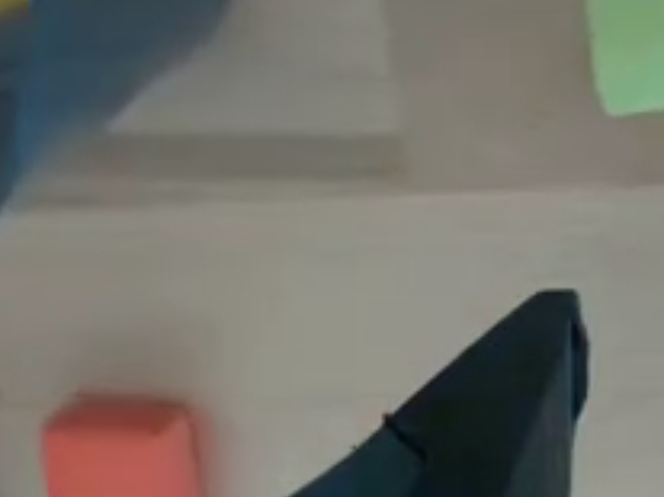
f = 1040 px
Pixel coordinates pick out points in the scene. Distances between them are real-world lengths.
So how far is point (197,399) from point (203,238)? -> About 3.9 centimetres
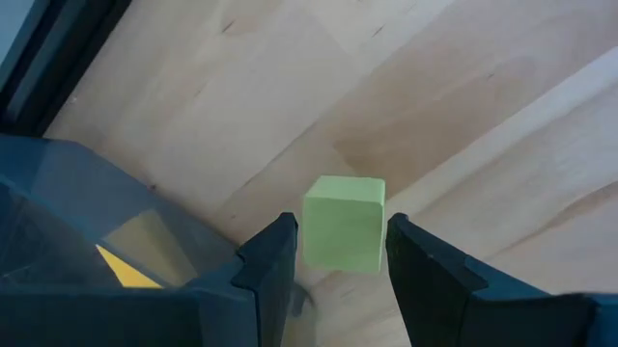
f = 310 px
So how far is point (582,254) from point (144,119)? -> About 20.7 centimetres
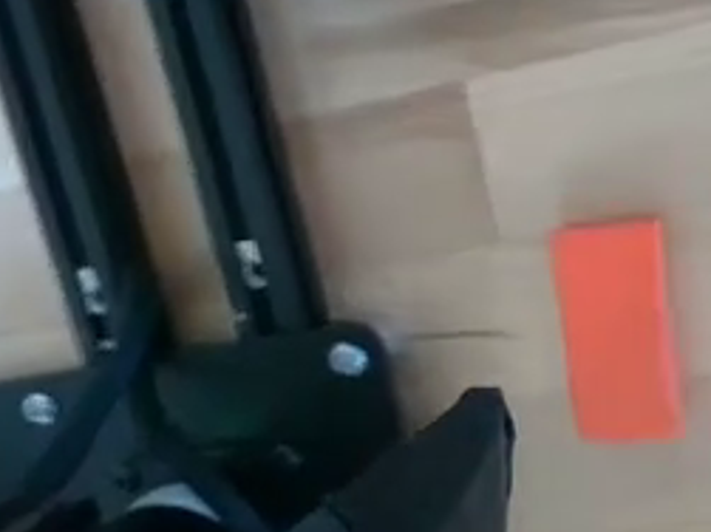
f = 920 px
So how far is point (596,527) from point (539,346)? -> About 5.9 centimetres
